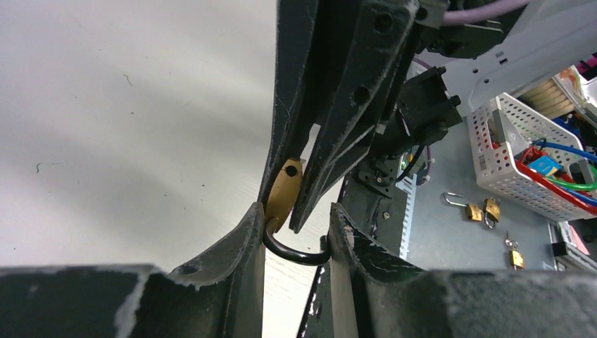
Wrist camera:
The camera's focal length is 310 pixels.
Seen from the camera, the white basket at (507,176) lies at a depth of 547 millimetres.
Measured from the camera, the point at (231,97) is 419 millimetres away.
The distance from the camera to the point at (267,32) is 506 millimetres.
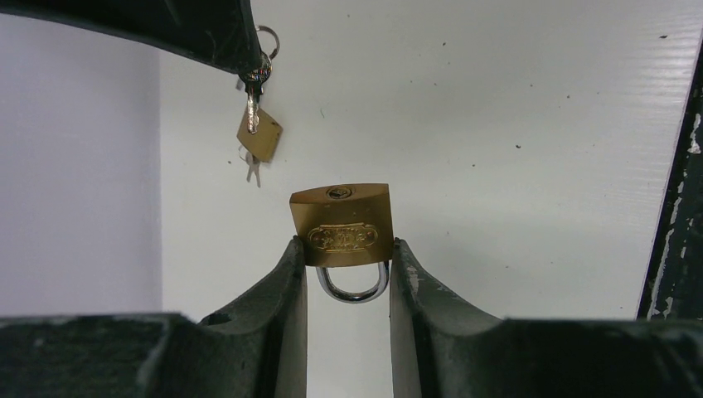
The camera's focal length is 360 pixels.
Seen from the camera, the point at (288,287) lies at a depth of 93 millimetres.
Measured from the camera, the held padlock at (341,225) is 130 millimetres away.
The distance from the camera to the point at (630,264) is 246 millimetres.
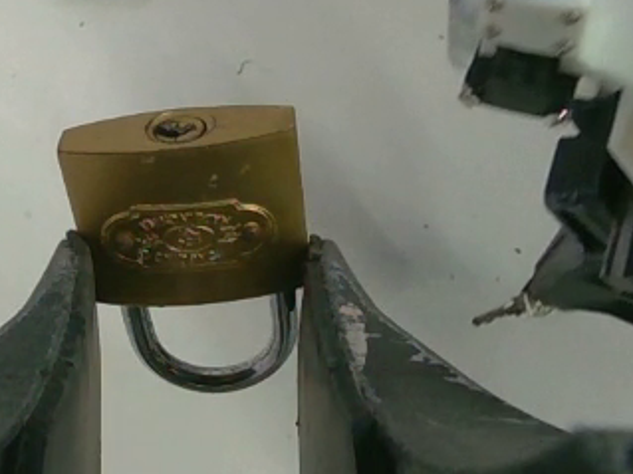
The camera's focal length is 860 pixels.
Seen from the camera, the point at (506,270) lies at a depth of 394 millimetres.
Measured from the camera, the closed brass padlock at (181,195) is 129 millimetres away.
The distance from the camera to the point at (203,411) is 344 millimetres.
